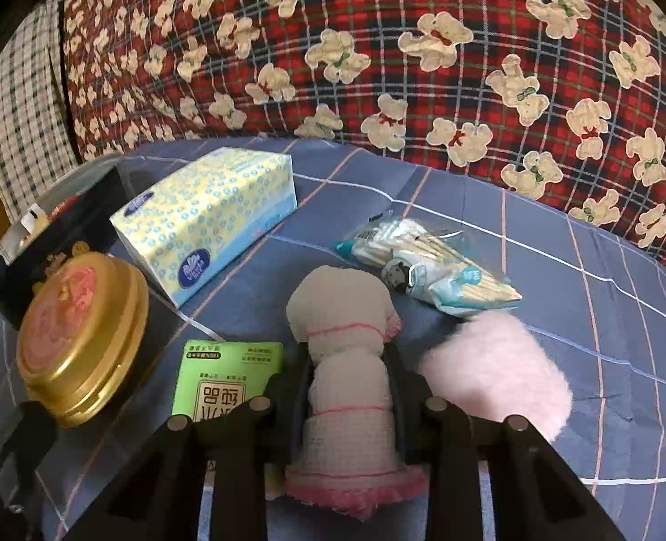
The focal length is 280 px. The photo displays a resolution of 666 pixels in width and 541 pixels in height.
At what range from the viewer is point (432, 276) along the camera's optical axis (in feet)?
0.480

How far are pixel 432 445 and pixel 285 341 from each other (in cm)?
10.0

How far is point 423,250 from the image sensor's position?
158mm

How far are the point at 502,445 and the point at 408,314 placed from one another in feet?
0.335

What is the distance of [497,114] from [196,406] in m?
0.349

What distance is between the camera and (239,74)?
29.8 centimetres

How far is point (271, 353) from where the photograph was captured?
0.377 ft

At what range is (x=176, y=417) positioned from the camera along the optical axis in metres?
0.067

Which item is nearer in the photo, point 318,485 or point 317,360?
point 318,485

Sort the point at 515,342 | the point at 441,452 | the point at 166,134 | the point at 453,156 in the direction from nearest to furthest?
the point at 441,452, the point at 515,342, the point at 453,156, the point at 166,134

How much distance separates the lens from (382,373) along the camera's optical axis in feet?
0.303

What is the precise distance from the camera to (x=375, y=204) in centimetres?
24.2

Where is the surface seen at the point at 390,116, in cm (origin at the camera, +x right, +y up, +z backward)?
(6.5, 18.2, -28.4)

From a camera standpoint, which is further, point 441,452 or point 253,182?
point 253,182

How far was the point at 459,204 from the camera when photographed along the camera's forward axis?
244 millimetres

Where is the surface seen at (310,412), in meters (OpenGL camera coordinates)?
(-0.008, -0.048, -0.084)

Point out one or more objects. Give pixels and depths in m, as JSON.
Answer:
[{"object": "green tissue pack", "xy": [227, 375], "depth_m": 0.105}, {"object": "fluffy pink cloth", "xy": [495, 370], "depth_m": 0.092}]

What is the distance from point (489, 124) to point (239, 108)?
33.9 centimetres
